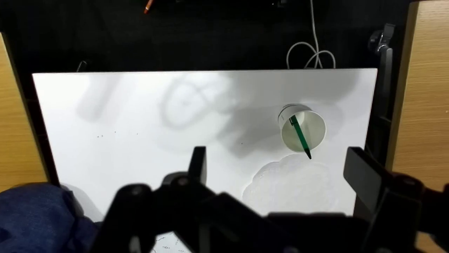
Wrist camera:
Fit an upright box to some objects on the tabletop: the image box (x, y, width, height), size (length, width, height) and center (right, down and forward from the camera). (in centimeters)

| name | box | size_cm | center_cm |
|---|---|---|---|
| white cup | [278, 104, 49, 49] | [9.0, 8.8, 10.2] | [15.7, -0.8, 55.4] |

